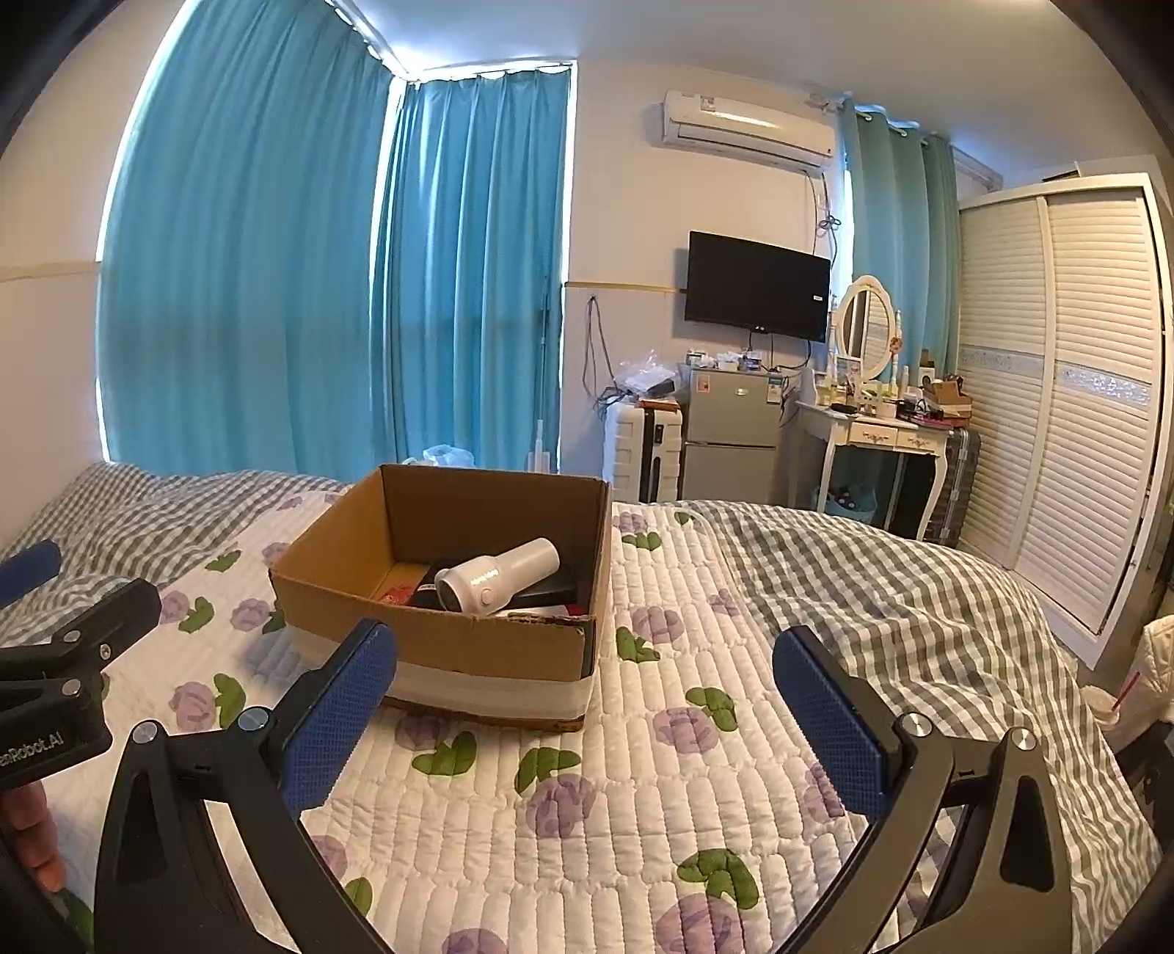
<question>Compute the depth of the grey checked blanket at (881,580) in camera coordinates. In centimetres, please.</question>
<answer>Approx. 34.5cm.</answer>
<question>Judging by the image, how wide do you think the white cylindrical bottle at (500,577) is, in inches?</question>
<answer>Approx. 1.6in.</answer>
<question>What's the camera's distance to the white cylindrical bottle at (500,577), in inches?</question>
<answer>Approx. 13.5in.</answer>
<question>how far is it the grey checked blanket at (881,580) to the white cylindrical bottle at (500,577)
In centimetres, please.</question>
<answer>Approx. 33.7cm.</answer>
